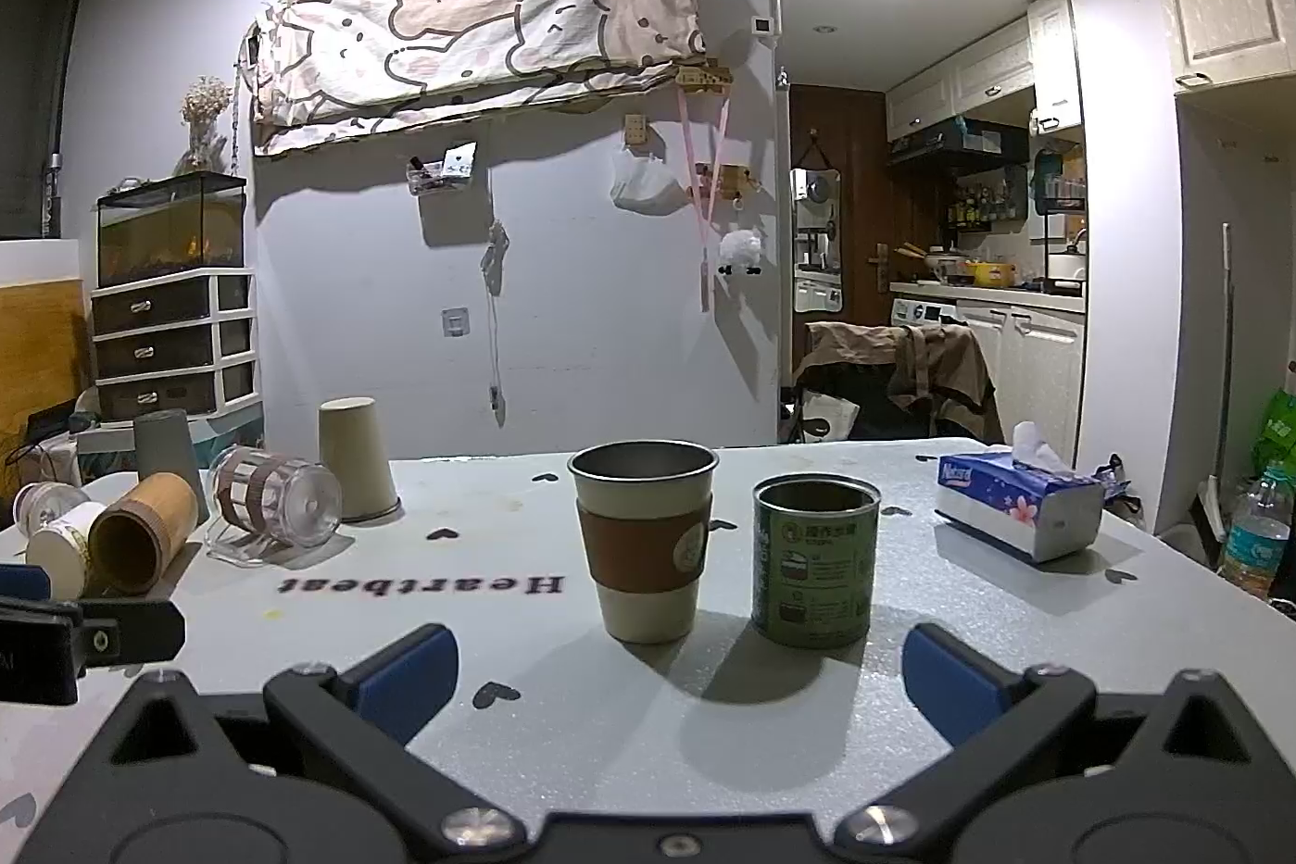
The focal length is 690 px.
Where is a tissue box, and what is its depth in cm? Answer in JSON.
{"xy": [1019, 501], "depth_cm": 45.7}
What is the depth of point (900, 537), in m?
0.52
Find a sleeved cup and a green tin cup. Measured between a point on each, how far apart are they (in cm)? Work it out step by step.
Sleeved cup: at (646, 547), depth ≈ 36.0 cm
Green tin cup: at (815, 557), depth ≈ 35.8 cm
Gap in the image plane ≈ 9.0 cm
Depth gap = 36.0 - 35.8 = 0.2 cm
Distance = sqrt(gap in the image plane^2 + depth gap^2) = sqrt(9.0^2 + 0.2^2) = 9.0 cm
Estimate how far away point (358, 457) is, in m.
0.57
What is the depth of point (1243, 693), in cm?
27.0
